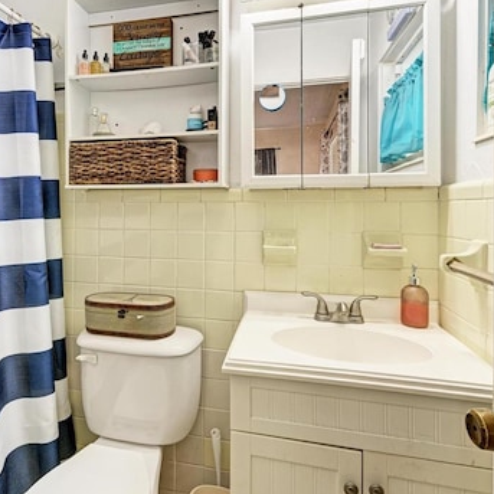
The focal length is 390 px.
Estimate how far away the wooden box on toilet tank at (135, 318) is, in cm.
131.6
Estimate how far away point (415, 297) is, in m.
1.188
